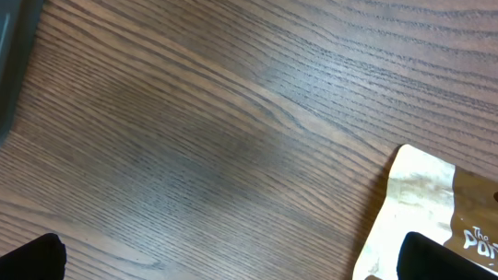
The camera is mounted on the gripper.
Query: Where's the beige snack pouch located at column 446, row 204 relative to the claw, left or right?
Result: right
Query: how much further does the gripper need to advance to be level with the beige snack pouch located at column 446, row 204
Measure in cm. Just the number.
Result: 11.0
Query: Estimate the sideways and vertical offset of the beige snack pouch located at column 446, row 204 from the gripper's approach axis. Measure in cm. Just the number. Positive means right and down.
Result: [16.9, 6.5]
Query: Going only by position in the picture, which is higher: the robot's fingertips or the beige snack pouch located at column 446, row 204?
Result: the beige snack pouch located at column 446, row 204
